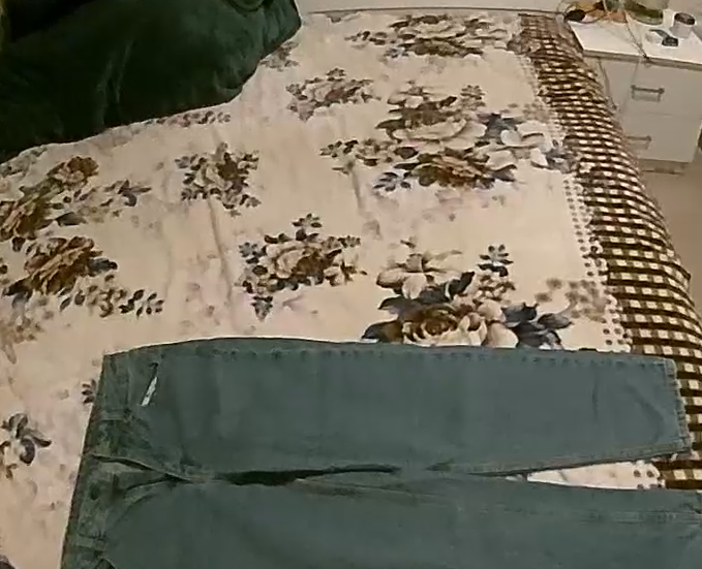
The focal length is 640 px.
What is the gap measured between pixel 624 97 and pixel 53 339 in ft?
5.122

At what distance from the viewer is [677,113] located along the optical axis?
1686 mm

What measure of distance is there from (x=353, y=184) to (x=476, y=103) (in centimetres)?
38.0

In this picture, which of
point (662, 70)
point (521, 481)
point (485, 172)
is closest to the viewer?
point (521, 481)

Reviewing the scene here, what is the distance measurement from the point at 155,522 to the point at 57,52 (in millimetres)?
1176

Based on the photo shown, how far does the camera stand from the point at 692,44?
5.365ft

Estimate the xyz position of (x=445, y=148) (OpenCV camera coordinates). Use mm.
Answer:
(171, -262, 1185)

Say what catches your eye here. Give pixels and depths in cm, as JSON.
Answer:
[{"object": "nightstand", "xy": [658, 88], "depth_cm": 163.1}]

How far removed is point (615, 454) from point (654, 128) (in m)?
1.362

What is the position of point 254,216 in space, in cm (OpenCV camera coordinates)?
(-16.5, -11.8, 107.9)

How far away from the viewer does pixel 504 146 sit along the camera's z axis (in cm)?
118.3

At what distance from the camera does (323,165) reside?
1.169m

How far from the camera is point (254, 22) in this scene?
1464 mm

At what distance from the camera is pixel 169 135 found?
1303 mm

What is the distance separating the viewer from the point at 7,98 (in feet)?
4.426

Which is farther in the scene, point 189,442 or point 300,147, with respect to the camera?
point 300,147

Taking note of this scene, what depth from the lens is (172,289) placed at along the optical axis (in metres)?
0.974

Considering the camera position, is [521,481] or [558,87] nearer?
[521,481]
